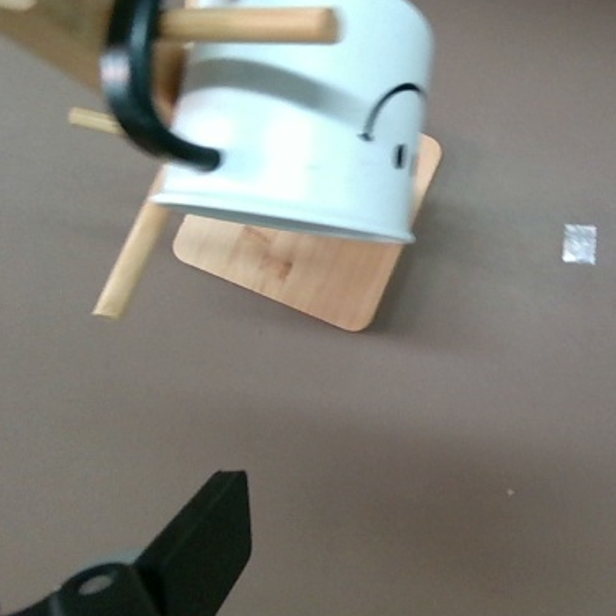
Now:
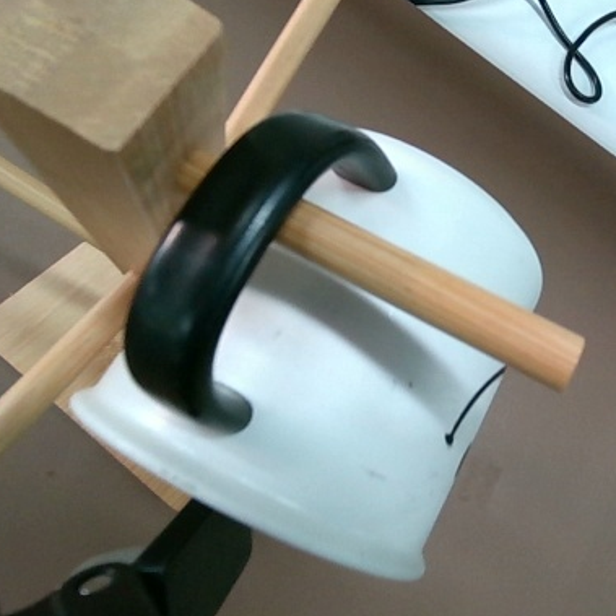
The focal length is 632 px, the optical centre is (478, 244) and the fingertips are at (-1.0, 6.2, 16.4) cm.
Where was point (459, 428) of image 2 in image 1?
[374, 130]
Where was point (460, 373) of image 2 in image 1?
[351, 90]
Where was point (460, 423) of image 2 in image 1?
[373, 126]
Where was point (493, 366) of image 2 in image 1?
[383, 82]
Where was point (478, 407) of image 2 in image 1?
[389, 114]
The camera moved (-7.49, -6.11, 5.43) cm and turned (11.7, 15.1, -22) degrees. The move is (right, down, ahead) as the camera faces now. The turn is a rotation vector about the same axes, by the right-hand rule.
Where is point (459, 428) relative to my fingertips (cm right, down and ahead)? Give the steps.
Match in image 1: (374, 130)
Lens distortion: small
Corrected for the turn = (374, 130) rotated by (-11.7, -15.1, 22) degrees = (229, 189)
Shift in y = 189 − 428 = -239 px
Pixels from centre = 189 − 244 = -55 px
Depth = (focal length × move down − pixels from centre × move ahead) ÷ shift = (632 × (-6.11) − (-55) × 5.43) ÷ (-239) = (-3861.52 − (-298.65)) ÷ (-239) = -3562.87 ÷ (-239) = 14.9 cm
Right of the camera = (x − centre x) × depth ÷ focal length = (459 − 478) × 14.9 ÷ 632 = -0.4 cm
Down from the camera = (y − centre y) × depth ÷ focal length = (428 − 244) × 14.9 ÷ 632 = 4.3 cm
From the fingertips = (right, down, depth) − fingertips = (-0.4, 4.3, 14.9) − (-1.0, 6.2, 16.4) = (0.6, -1.9, -1.5) cm
Would the fingertips close on that exact spot? no
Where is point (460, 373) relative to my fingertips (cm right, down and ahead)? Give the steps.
Match in image 1: (351, 90)
Lens distortion: small
Corrected for the turn = (351, 90) rotated by (-11.7, -15.1, 22) degrees = (224, 143)
Shift in x = 224 − 460 = -236 px
Pixels from centre = 224 − 478 = -254 px
Depth = (focal length × move right − pixels from centre × move ahead) ÷ shift = (632 × (-7.49) − (-254) × 5.43) ÷ (-236) = (-4733.68 − (-1379.22)) ÷ (-236) = -3354.46 ÷ (-236) = 14.2 cm
Right of the camera = (x − centre x) × depth ÷ focal length = (460 − 478) × 14.2 ÷ 632 = -0.4 cm
Down from the camera = (y − centre y) × depth ÷ focal length = (373 − 244) × 14.2 ÷ 632 = 2.9 cm
From the fingertips = (right, down, depth) − fingertips = (-0.4, 2.9, 14.2) − (-1.0, 6.2, 16.4) = (0.6, -3.3, -2.2) cm
Would the fingertips close on that exact spot? no
